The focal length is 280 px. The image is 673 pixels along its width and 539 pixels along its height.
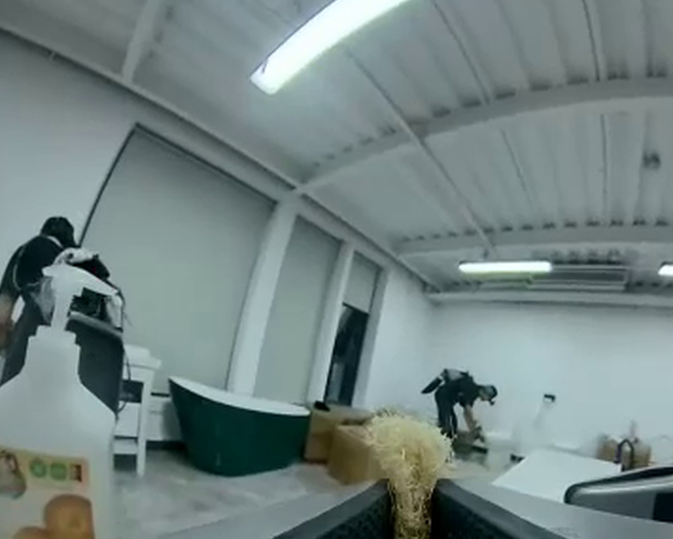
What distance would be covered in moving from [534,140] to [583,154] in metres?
0.42

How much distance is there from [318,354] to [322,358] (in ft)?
0.24

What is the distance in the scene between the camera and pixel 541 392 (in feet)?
10.27

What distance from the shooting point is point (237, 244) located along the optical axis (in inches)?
119.12

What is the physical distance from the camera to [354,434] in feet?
7.08

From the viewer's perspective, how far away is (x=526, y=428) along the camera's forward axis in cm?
306.2

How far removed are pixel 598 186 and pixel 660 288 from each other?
7.826 feet

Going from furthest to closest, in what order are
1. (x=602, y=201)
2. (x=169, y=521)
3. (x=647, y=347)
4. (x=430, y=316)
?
(x=430, y=316), (x=647, y=347), (x=602, y=201), (x=169, y=521)

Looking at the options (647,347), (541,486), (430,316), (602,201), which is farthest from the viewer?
(430,316)

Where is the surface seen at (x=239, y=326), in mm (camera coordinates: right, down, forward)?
(-998, 542, 2909)

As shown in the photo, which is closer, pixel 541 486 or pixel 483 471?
pixel 541 486

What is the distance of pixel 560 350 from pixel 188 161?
199.65 inches

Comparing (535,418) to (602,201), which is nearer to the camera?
(602,201)

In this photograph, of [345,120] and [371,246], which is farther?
[371,246]

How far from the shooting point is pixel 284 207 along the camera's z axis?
3.30m

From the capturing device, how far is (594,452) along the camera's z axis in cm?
225.1

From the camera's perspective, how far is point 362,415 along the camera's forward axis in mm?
2676

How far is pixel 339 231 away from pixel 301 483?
2.89 meters

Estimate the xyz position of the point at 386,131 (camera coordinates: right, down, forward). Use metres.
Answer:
(0.380, -1.191, 2.420)

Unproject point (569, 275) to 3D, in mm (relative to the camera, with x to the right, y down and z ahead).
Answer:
(3144, -77, 3148)

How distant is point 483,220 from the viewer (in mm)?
3129

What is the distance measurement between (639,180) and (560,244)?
1125 millimetres

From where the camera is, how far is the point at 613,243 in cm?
214.6
